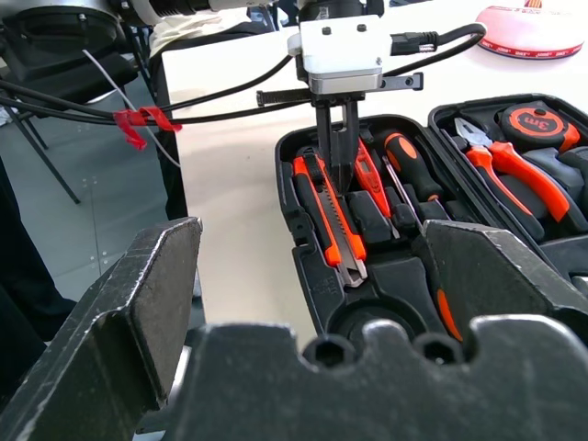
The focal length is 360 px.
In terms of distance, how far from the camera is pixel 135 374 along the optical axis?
6.4 cm

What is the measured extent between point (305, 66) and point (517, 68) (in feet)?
1.214

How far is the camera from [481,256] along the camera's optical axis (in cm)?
7.5

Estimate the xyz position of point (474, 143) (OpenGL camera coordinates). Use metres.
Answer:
(0.159, 0.064, -0.314)

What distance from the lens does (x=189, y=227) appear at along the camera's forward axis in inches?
3.79

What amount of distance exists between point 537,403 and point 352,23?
0.203m

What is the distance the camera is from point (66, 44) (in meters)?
0.278

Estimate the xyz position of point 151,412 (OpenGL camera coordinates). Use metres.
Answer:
(-0.025, -0.036, -0.066)

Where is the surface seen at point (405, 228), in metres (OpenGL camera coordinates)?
(0.083, -0.008, -0.261)

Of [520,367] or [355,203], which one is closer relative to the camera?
[520,367]

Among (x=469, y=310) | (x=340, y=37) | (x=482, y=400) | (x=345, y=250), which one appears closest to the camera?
(x=482, y=400)

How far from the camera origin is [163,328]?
0.228 ft

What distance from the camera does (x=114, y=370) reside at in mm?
60

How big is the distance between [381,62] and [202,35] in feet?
3.606

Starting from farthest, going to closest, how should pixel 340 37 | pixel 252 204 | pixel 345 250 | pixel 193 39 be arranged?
pixel 193 39 > pixel 252 204 > pixel 345 250 > pixel 340 37

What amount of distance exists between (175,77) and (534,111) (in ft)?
1.342

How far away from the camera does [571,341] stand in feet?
0.165

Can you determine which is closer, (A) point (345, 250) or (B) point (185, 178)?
(A) point (345, 250)

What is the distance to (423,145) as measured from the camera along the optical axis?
1.033 ft

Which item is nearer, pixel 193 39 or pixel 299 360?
pixel 299 360

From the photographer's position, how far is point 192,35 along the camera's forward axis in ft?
3.728

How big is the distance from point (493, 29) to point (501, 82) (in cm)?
11.1

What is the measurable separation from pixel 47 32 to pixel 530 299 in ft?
1.093
